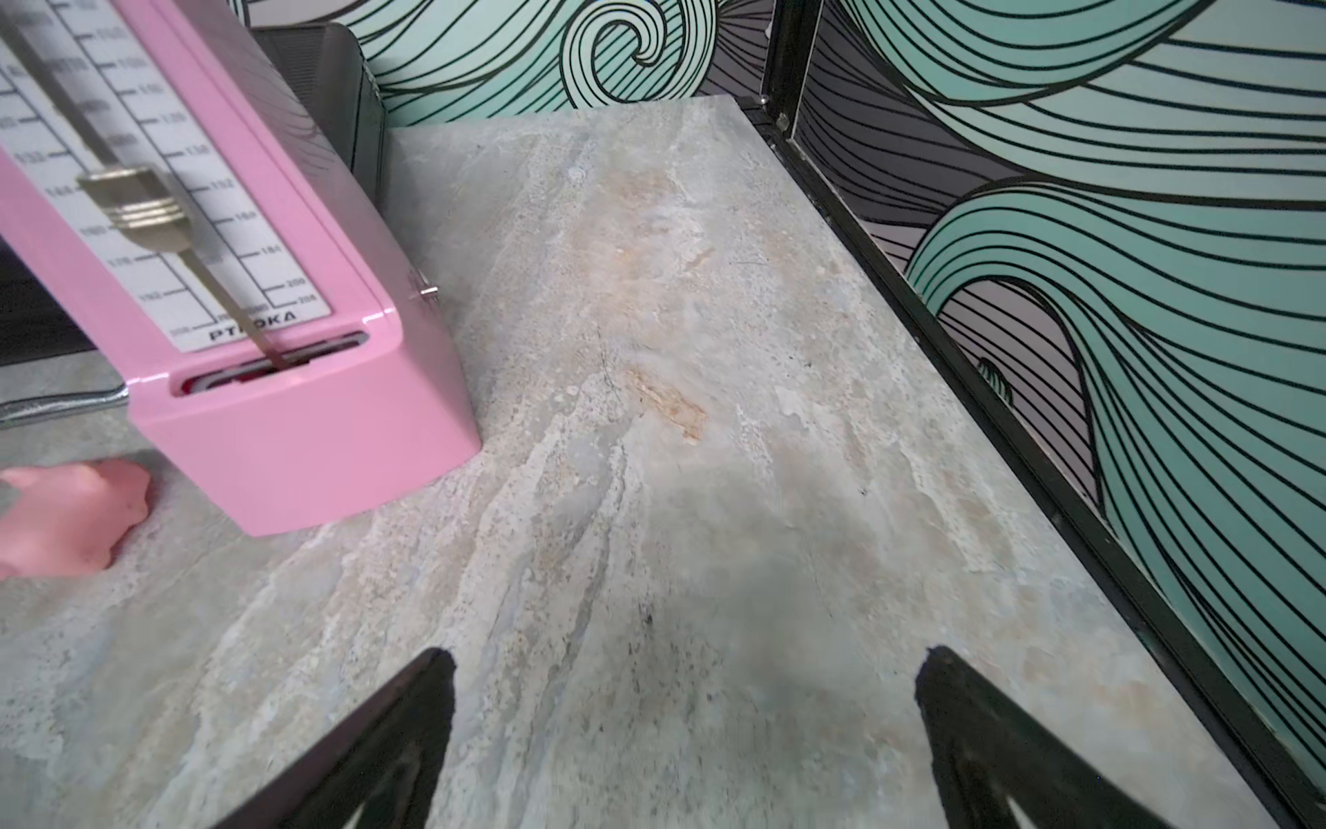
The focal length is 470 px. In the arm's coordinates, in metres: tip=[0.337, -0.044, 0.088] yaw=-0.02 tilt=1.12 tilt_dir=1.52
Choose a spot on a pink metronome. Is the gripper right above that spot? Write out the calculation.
Pink metronome: at (190, 220)
Where the gripper would land: (658, 726)
Offset right in the picture ~ -0.142 m
Offset up in the picture ~ 0.102 m
Picture right, in the arm's axes = (cos(yaw), sin(yaw)) = (cos(-0.02), sin(-0.02)) = (1.000, -0.020)
Picture up, in the arm's axes = (-sin(yaw), cos(yaw)) = (0.020, 1.000)
Move = offset right * picture right + offset up * picture up = -0.142 * (1.000, -0.020) + 0.102 * (0.020, 1.000) = (-0.140, 0.105) m
New position = tip + move = (0.337, -0.044) + (-0.140, 0.105) = (0.197, 0.061) m
Distance to move = sqrt((-0.140)**2 + 0.105**2) = 0.175 m
Lined up (within 0.02 m)? 0.175 >= 0.02, so no
